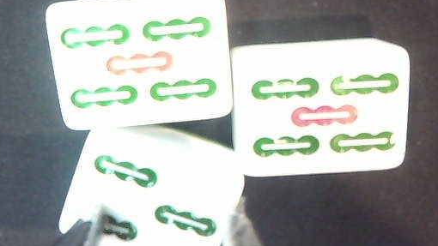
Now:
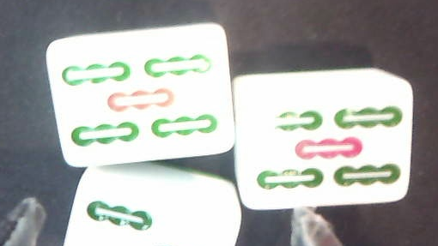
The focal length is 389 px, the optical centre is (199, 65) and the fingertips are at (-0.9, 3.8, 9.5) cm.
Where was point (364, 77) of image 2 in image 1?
[362, 45]
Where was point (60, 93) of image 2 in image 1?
[59, 55]
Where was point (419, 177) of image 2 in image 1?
[417, 145]
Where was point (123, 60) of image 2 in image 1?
[121, 23]
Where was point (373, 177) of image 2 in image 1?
[369, 145]
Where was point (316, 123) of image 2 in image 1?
[313, 90]
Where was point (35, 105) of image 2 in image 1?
[36, 70]
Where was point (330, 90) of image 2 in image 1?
[327, 57]
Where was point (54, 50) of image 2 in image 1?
[53, 10]
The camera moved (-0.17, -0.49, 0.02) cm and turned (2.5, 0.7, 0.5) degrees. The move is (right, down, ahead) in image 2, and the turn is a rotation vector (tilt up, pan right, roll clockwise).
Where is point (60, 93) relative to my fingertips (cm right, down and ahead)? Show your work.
In image 1: (59, 55)
Lens distortion: small
With the camera's turn undone = (59, 55) rotated by (-2.5, -0.7, -0.5) degrees = (54, 73)
Shift in y = 73 - 93 = -20 px
Pixels from centre = 73 - 65 = 8 px
Depth = (focal length * move down - pixels from centre * move ahead) / shift = (389 * (-0.49) - 8 * 0.02) / (-20) = (-190.61 - 0.16) / (-20) = -190.77 / (-20) = 9.5 cm
Right of the camera = (x - centre x) * depth / focal length = (60 - 199) * 9.5 / 389 = -3.4 cm
Down from the camera = (y - centre y) * depth / focal length = (93 - 65) * 9.5 / 389 = 0.7 cm
Offset = (right, down, depth) - fingertips = (-3.4, 0.7, 9.5) - (-0.9, 3.8, 9.5) = (-2.5, -3.1, 0.0) cm
Would closing now pinch that exact spot? no
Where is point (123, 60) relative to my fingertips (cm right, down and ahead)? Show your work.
In image 1: (121, 23)
Lens distortion: small
With the camera's turn undone = (121, 23) rotated by (-2.5, -0.7, -0.5) degrees = (116, 41)
Shift in y = 41 - 60 = -19 px
Pixels from centre = 41 - 65 = -24 px
Depth = (focal length * move down - pixels from centre * move ahead) / shift = (389 * (-0.49) - (-24) * 0.02) / (-19) = (-190.61 - (-0.48)) / (-19) = -190.13 / (-19) = 10.0 cm
Right of the camera = (x - centre x) * depth / focal length = (123 - 199) * 10.0 / 389 = -2.0 cm
Down from the camera = (y - centre y) * depth / focal length = (60 - 65) * 10.0 / 389 = -0.1 cm
Offset = (right, down, depth) - fingertips = (-2.0, -0.1, 10.0) - (-0.9, 3.8, 9.5) = (-1.1, -3.9, 0.5) cm
Would closing now pinch that exact spot? no
